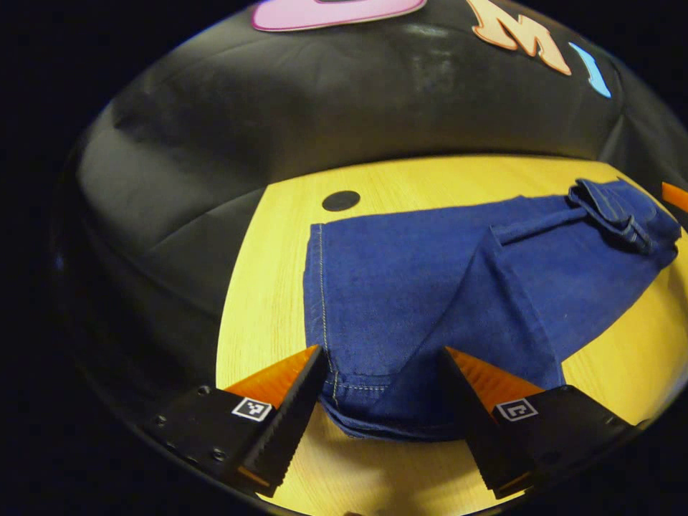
What distance is point (327, 245) from the camera at (cm)?
24.9
distance from point (444, 150) to the jeans at pixel (428, 286) (cm)?
34.8
Which is farther away in this picture, the jeans at pixel (428, 286) or the cuffs at pixel (370, 408)?
jeans
Tell me the distance between the cuffs at pixel (370, 408) and point (537, 332). Use cm.
14.2
